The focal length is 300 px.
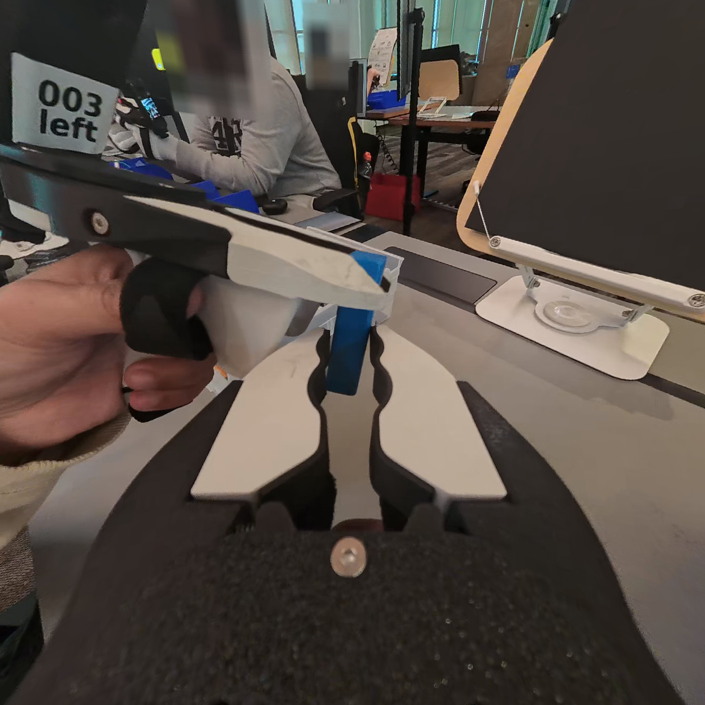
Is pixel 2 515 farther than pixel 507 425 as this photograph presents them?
Yes

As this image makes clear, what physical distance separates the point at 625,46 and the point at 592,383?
0.352 metres

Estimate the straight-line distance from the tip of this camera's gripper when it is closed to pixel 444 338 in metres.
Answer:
0.333

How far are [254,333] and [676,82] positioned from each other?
44.4cm

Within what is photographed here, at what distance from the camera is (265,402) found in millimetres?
85

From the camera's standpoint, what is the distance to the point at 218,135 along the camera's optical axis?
108.7 centimetres

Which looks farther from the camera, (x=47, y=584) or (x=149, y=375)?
(x=47, y=584)

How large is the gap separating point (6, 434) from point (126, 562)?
5.51 inches

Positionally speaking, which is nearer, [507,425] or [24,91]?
[507,425]

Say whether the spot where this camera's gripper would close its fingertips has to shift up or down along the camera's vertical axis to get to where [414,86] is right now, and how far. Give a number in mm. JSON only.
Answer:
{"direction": "up", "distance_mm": 777}

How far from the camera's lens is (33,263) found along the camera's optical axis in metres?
0.666

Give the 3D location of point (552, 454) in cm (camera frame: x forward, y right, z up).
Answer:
(30.5, 20.6, -10.5)

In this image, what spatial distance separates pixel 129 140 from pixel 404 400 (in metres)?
1.300

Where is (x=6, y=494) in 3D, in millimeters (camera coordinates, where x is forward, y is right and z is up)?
(147, -172, -71)

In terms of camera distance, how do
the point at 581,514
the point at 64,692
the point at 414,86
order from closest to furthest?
the point at 64,692 < the point at 581,514 < the point at 414,86

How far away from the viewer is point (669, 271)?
276mm

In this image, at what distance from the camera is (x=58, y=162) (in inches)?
3.78

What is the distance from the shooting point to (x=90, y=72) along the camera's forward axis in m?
0.117

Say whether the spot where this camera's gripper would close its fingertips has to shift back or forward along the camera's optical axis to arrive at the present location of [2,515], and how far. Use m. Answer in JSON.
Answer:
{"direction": "forward", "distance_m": 0.020}

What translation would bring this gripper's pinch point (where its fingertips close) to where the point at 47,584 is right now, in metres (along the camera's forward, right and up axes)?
(0.110, -0.260, -0.208)

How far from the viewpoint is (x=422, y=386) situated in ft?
0.301

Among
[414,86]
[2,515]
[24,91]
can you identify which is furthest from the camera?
[414,86]

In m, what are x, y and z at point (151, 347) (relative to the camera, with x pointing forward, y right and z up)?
(0.112, -0.076, 0.002)

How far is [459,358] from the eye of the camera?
41.2 centimetres

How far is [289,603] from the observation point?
0.144ft

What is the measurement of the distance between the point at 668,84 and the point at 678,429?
33.8cm

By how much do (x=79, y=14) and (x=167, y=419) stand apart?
36.1cm
